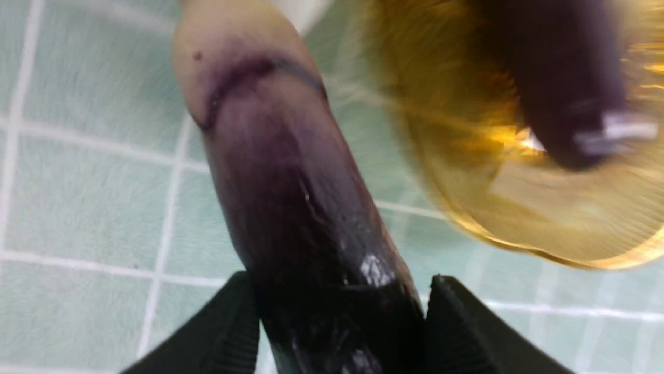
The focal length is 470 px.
Camera distance of the glossy dark-purple slender toy eggplant at (291,197)? (in inches) Number only. 3.8
When you look at this photo, can you tell me which of the two, the spot at (561,358) or the spot at (260,178), is positioned farther away from the camera that took it? spot at (561,358)
please estimate depth for the spot at (331,215)
(in inches) Number only. 3.8
